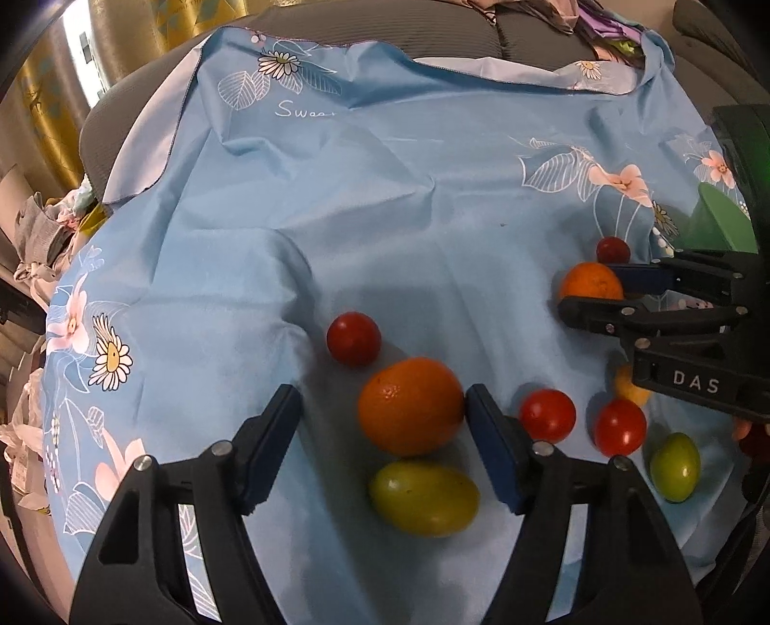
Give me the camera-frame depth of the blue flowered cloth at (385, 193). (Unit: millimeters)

178mm

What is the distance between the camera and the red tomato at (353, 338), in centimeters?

14.0cm

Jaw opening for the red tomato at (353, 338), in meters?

0.027m

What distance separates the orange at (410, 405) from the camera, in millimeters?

104mm

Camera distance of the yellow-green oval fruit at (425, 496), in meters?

0.094m

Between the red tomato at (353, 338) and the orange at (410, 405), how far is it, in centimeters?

4.9cm

